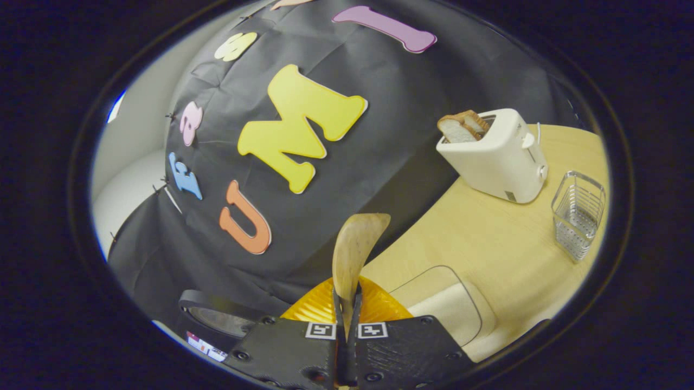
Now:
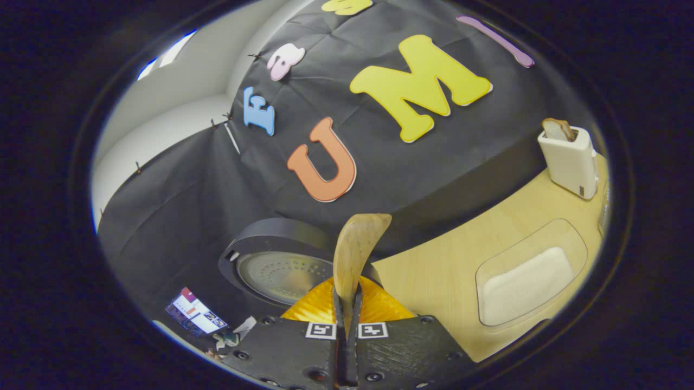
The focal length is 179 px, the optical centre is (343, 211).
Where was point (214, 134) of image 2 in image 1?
[158, 199]
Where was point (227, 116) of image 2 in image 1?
[164, 180]
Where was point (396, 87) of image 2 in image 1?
[272, 140]
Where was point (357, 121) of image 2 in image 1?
[255, 180]
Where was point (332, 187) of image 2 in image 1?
[258, 241]
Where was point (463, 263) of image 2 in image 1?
hidden
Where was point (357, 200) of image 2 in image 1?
[279, 250]
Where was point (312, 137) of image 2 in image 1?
[228, 200]
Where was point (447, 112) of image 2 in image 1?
[323, 154]
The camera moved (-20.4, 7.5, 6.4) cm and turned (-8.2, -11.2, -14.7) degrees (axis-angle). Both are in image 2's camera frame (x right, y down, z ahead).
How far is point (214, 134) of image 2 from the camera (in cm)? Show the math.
Same point in image 1: (158, 199)
Lens distortion: too large to triangulate
Depth ≈ 90.9 cm
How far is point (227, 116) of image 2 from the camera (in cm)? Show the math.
Same point in image 1: (164, 180)
Lens distortion: too large to triangulate
Depth ≈ 86.2 cm
